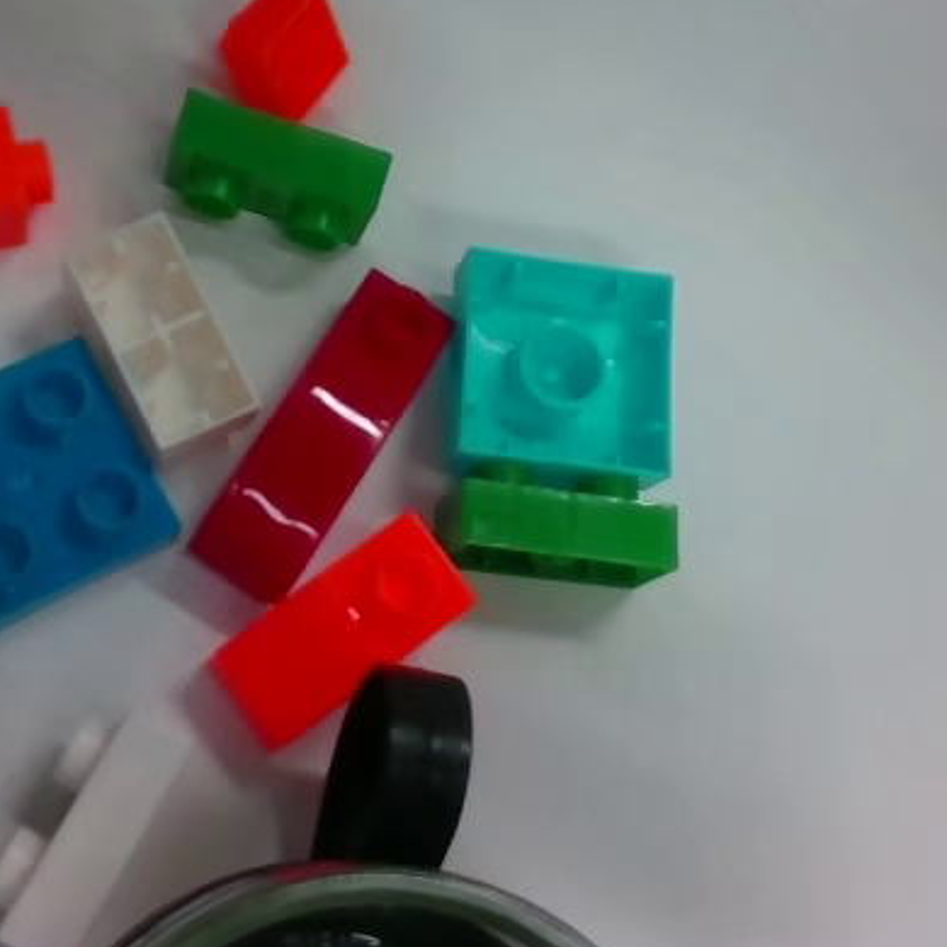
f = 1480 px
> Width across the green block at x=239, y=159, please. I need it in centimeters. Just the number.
1.5
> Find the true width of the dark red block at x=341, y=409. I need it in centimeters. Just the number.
1.5
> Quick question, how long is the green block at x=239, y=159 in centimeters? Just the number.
3.0
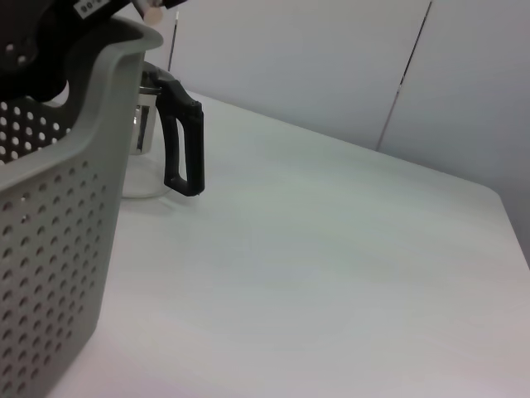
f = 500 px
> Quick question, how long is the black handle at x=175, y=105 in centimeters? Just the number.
10.9
